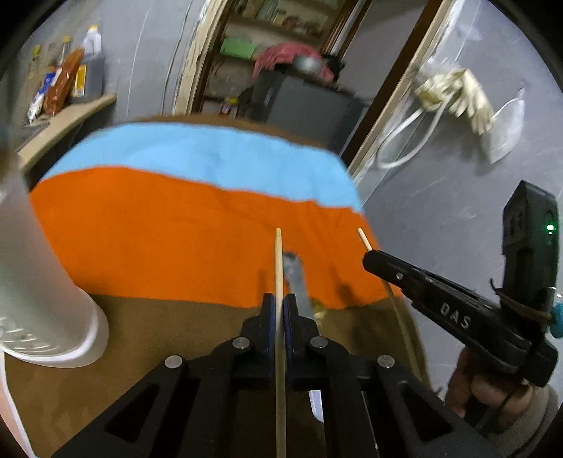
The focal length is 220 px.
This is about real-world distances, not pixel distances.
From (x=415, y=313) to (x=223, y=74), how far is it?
80.46 inches

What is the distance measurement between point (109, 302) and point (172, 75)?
0.635 meters

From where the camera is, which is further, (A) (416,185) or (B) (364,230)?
(A) (416,185)

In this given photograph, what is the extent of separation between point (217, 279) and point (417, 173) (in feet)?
2.687

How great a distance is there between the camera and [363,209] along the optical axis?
0.962 m

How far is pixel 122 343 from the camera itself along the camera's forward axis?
0.114 metres

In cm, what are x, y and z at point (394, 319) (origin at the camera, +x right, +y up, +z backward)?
(13.8, -8.7, -22.1)

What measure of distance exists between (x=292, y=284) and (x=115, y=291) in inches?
6.16

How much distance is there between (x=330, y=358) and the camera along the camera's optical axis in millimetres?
69

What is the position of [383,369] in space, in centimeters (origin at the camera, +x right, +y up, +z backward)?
(3.7, -4.4, -6.1)

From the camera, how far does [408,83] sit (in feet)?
1.705

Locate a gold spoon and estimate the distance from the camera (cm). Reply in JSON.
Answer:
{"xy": [318, 310], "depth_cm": 19.3}

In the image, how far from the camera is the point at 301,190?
0.307 m

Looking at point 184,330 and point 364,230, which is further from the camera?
point 364,230

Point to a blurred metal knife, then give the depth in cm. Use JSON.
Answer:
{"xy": [296, 282], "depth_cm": 20.1}

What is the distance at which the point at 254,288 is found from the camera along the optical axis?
7.30 inches

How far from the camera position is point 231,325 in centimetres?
15.5

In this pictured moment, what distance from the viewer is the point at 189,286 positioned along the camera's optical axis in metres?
0.163

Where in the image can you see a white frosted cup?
(39, 292)

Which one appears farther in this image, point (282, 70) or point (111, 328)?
point (282, 70)
